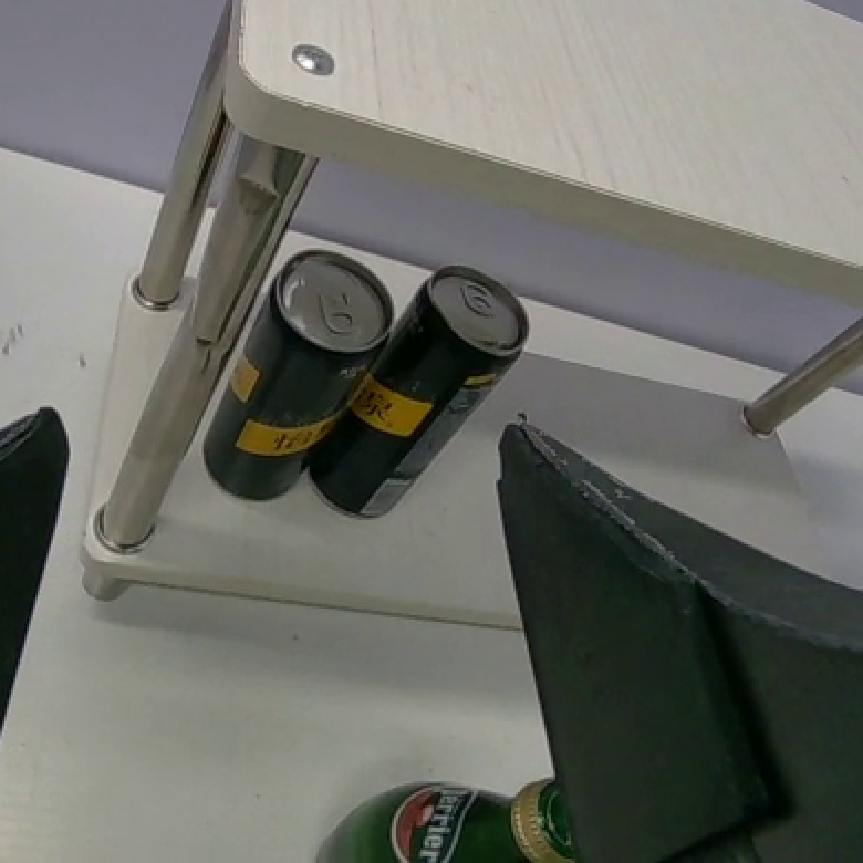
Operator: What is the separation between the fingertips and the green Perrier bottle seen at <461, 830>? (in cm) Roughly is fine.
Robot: 26
